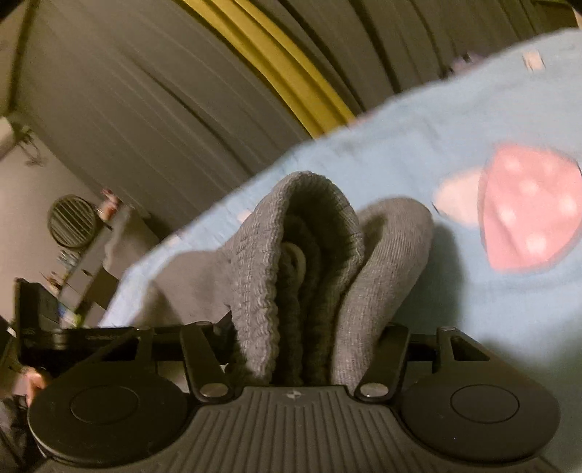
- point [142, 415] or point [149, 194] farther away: Point [149, 194]
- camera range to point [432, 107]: 32 cm
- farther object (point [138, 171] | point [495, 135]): Point [138, 171]
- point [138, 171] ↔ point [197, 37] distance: 97 cm
